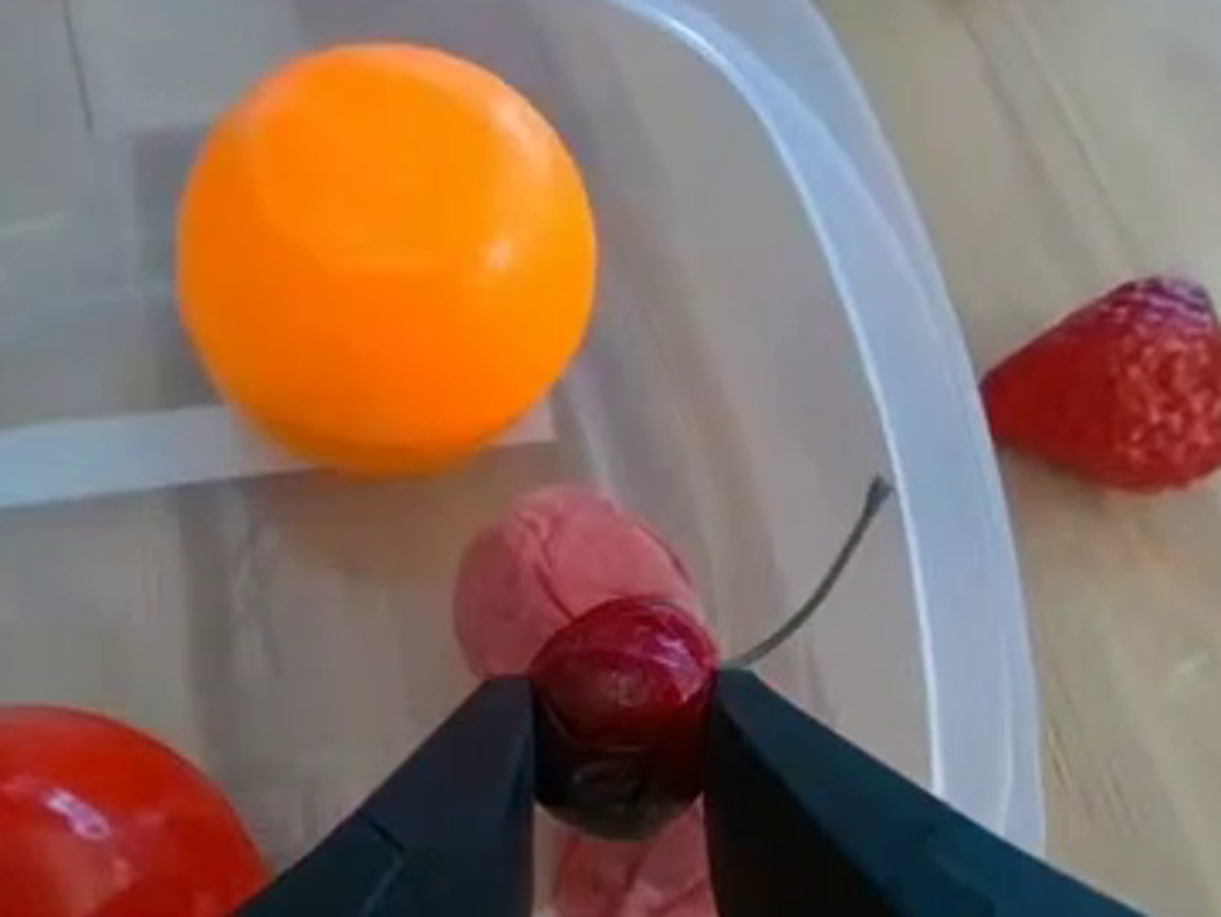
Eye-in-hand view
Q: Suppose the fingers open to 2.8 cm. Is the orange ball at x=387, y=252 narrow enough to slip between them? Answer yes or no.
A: No
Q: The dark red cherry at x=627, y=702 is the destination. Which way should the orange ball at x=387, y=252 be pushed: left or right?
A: Right
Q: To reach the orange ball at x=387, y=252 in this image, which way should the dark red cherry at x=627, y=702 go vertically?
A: Up
